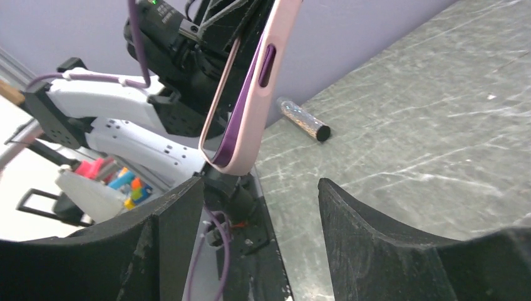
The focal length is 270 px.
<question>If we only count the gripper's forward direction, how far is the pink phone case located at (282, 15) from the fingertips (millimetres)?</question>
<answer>45</answer>
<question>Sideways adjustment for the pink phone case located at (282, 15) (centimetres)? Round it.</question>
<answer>1 to the right</answer>
